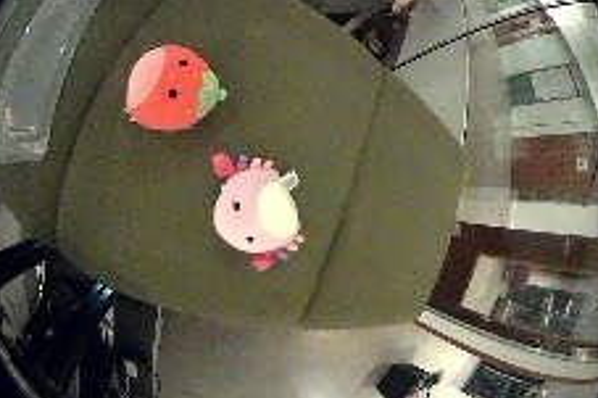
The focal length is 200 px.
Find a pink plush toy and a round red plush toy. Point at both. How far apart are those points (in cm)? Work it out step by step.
Pink plush toy: at (256, 214), depth ≈ 25.2 cm
Round red plush toy: at (175, 90), depth ≈ 20.5 cm
Offset across the image ≈ 19.0 cm
Depth offset = 25.2 - 20.5 = 4.7 cm
Distance = sqrt(offset across the image^2 + depth offset^2) = sqrt(19.0^2 + 4.7^2) = 19.6 cm
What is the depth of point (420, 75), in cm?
276.1
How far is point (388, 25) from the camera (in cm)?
407.5
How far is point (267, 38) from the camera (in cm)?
35.1
